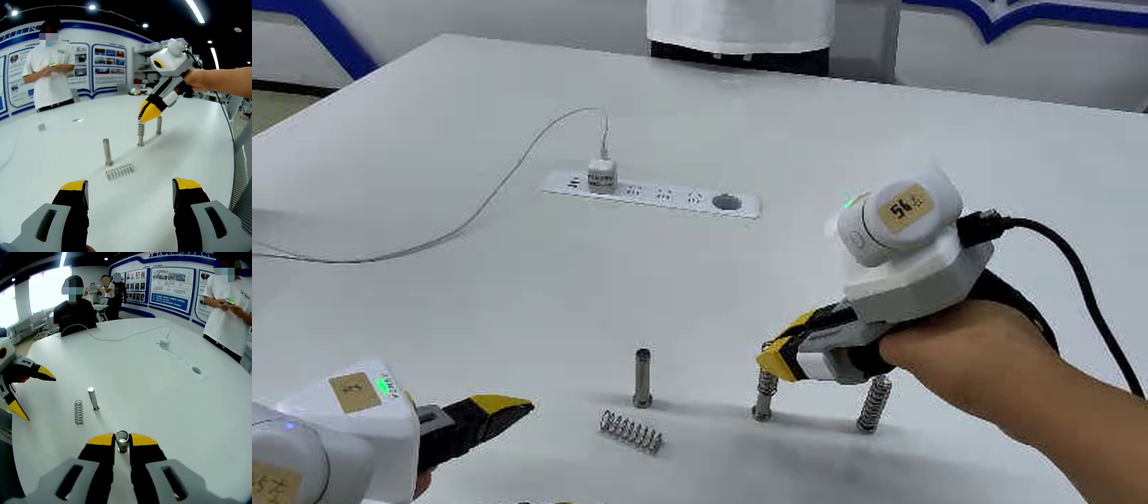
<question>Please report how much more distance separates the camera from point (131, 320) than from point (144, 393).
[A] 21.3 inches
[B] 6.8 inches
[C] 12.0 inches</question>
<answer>A</answer>
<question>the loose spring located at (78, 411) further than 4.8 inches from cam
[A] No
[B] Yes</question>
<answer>B</answer>
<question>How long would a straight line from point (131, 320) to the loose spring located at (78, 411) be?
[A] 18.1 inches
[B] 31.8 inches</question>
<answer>B</answer>
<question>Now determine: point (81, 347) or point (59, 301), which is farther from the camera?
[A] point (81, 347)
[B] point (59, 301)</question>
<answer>B</answer>
